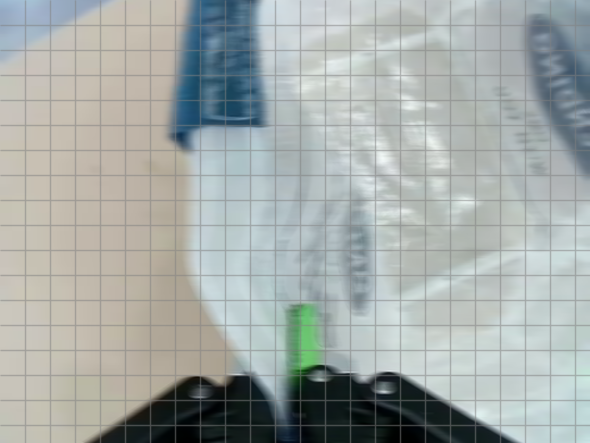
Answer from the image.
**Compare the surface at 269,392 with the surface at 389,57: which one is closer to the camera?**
surface at 269,392

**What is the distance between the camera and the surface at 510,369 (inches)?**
12.9

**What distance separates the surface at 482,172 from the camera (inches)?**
14.3

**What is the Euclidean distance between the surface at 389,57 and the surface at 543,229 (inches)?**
8.8

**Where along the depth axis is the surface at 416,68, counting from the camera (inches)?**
14.4

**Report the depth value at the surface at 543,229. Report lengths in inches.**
13.9

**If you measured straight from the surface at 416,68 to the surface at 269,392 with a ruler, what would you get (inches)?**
13.8

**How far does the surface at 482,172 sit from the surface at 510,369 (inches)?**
7.4

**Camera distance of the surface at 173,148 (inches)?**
14.8

